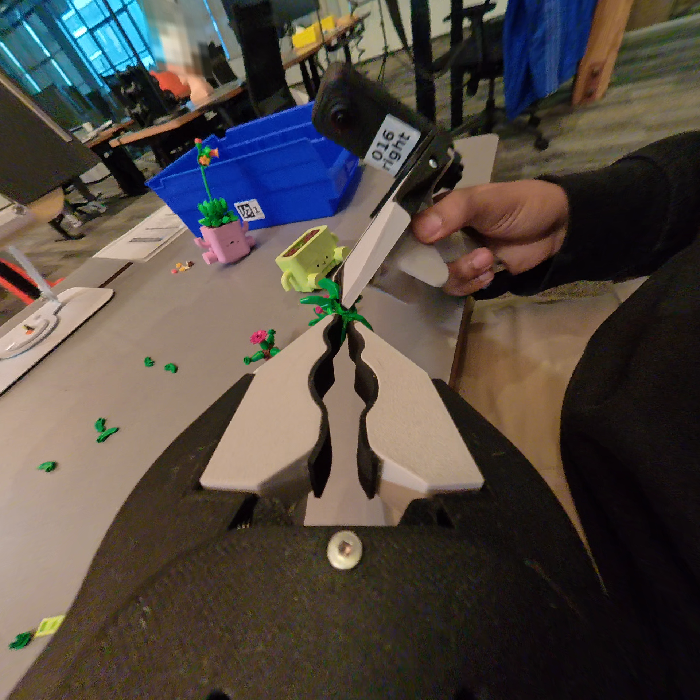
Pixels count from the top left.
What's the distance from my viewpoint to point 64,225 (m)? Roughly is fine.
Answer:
3.73 metres
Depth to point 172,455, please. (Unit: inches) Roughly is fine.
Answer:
3 inches
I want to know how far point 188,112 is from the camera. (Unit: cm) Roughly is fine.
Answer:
187 centimetres
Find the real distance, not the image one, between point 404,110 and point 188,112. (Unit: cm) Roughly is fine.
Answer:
239 centimetres
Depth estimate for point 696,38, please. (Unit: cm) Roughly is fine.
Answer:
212 centimetres
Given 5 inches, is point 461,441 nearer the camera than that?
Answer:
Yes
